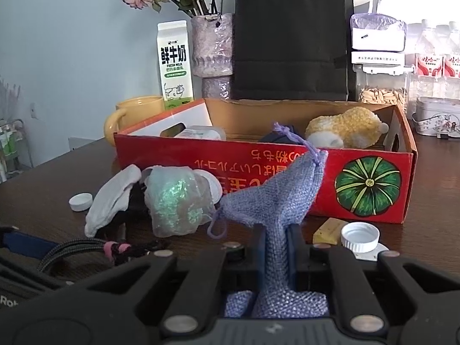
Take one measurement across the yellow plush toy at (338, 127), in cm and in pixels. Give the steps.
Real size ≈ 10.6 cm
Edge pixels: (307, 127), (388, 127)
Size in pixels = 388 - 307 = 81 px
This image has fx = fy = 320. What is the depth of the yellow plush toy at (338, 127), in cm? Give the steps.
Depth = focal length * real size / size in pixels = 320 * 10.6 / 81 = 41.9 cm
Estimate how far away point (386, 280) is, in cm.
7.7
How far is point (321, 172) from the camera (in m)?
0.177
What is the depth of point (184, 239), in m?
0.267
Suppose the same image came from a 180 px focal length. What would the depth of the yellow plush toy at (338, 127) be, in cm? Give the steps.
Depth = focal length * real size / size in pixels = 180 * 10.6 / 81 = 23.6 cm
